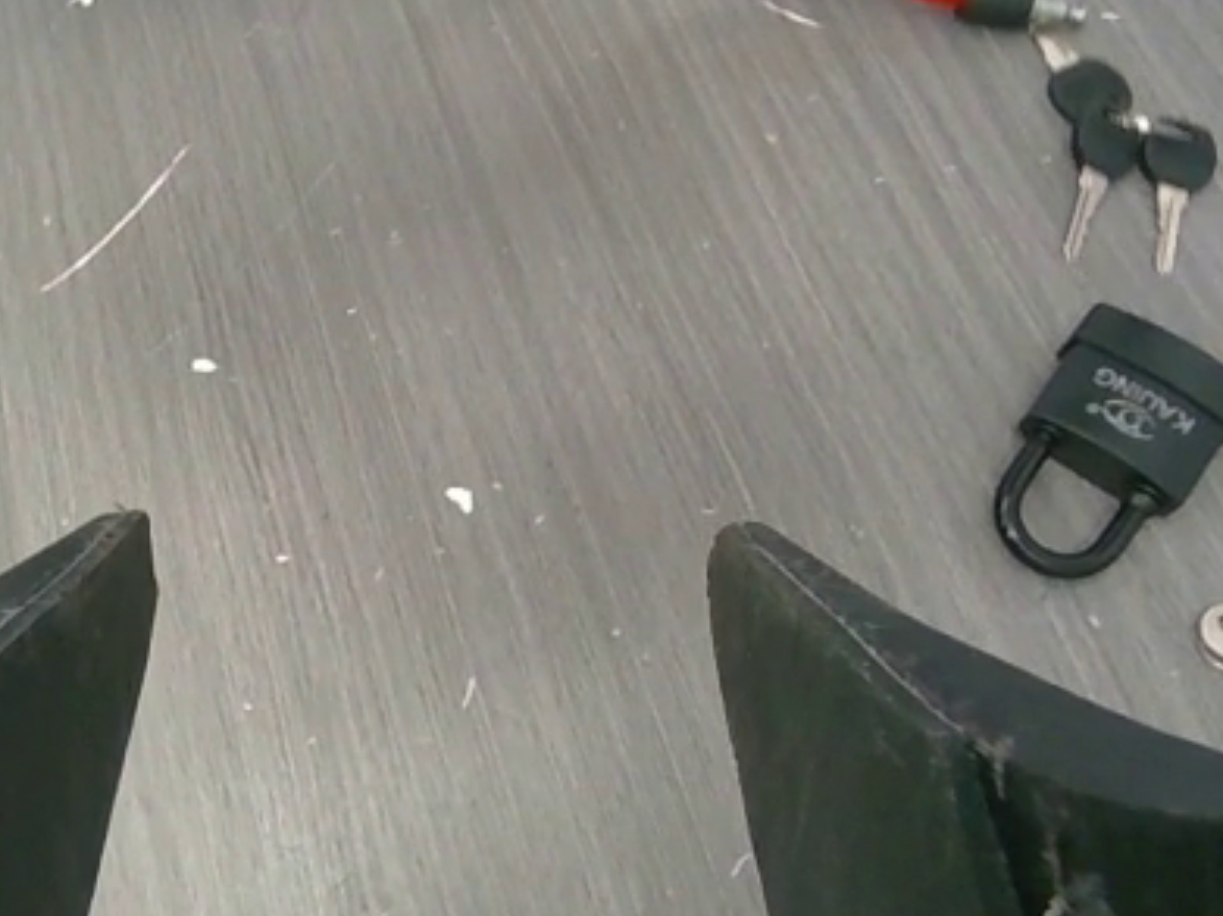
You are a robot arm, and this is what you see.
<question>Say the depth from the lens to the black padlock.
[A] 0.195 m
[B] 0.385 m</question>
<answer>B</answer>
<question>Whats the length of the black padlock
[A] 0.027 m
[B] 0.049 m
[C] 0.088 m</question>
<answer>C</answer>
